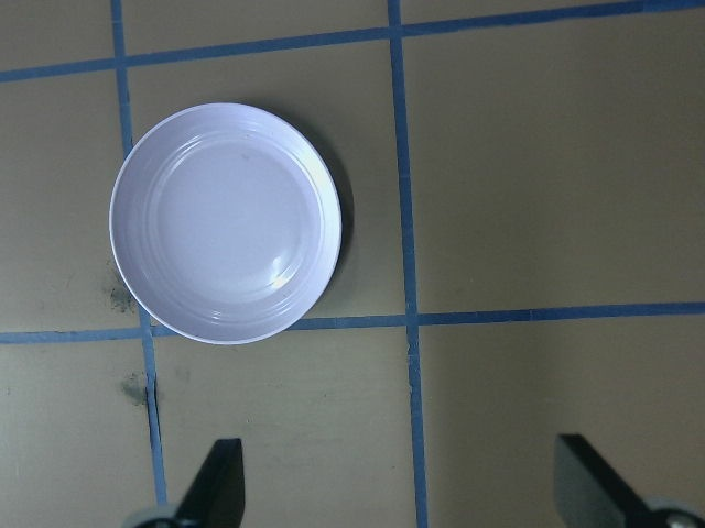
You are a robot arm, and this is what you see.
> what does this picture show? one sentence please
a view from above of a single pale round dish on a tan surface marked with a blue tape grid, with two dark gripper fingers at the bottom.
> need width of the lavender plate at pixel <227, 224>
[centimeters] Round it. Digits only.
20
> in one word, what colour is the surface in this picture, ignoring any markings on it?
tan
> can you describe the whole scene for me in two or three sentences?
a round, shallow white dish with a slight lavender tint sits toward the upper left on a flat tan surface. strips of blue tape form a grid across the surface, and there are a couple of dark smudges on the left. two dark gripper fingers poke in at the bottom edge.
